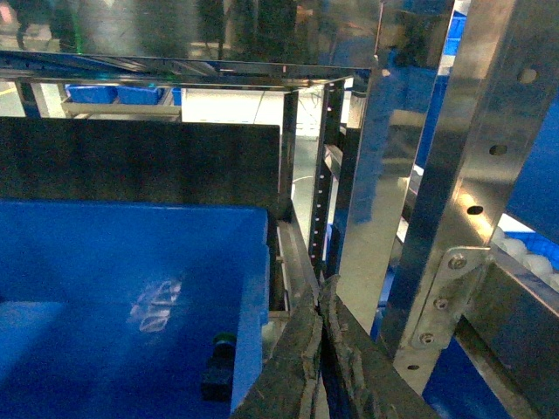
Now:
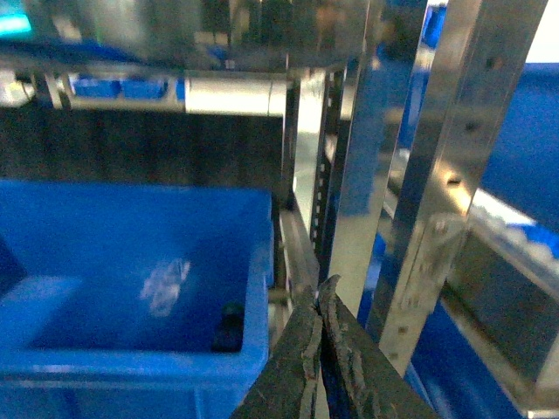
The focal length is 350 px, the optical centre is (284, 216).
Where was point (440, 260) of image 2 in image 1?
[457, 295]
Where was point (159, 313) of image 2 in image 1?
[147, 340]
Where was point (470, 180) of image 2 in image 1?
[493, 208]
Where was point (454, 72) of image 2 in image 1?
[479, 84]
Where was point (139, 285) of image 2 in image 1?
[125, 309]
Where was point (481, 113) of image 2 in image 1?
[510, 131]
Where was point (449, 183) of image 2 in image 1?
[469, 211]
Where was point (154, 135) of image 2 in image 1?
[139, 148]
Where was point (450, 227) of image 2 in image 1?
[469, 260]
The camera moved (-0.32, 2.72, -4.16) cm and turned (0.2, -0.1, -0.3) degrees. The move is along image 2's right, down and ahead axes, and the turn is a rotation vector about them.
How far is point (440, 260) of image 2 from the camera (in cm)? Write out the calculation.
Match in image 1: (457, 295)
Lens distortion: small
Without the rotation = (457, 295) rotated by (-0.2, 0.1, 0.3) degrees = (457, 297)
Parallax in y = 297 - 260 = 37 px
Pixels from centre = 297 - 216 = 81 px
Depth = (focal length * move down - pixels from centre * move ahead) / parallax = (350 * 2.72 - 81 * (-4.16)) / 37 = (952 - (-336.96)) / 37 = 1288.96 / 37 = 34.8 cm
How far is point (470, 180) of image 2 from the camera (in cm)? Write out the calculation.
Match in image 1: (493, 208)
Lens distortion: small
Without the rotation = (493, 208) rotated by (-0.2, 0.1, 0.3) degrees = (494, 210)
Parallax in y = 210 - 180 = 30 px
Pixels from centre = 210 - 216 = -6 px
Depth = (focal length * move down - pixels from centre * move ahead) / parallax = (350 * 2.72 - (-6) * (-4.16)) / 30 = (952 - 24.96) / 30 = 927.04 / 30 = 30.9 cm
